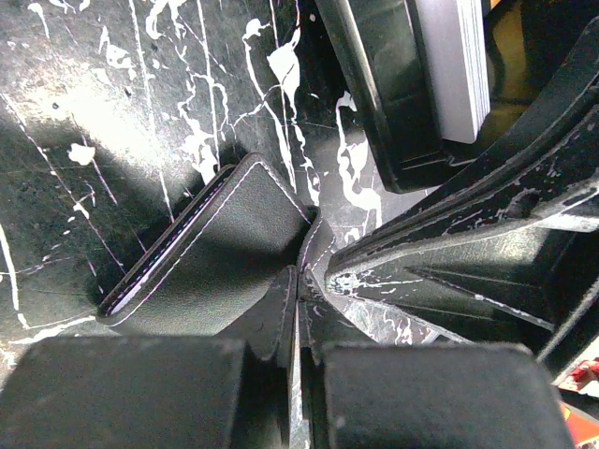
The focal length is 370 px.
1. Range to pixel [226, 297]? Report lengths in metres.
0.137
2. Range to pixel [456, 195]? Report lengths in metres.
0.123
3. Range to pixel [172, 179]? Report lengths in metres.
0.127
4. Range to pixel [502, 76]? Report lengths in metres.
0.172
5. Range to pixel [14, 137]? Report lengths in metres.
0.096
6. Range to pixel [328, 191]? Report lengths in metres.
0.180
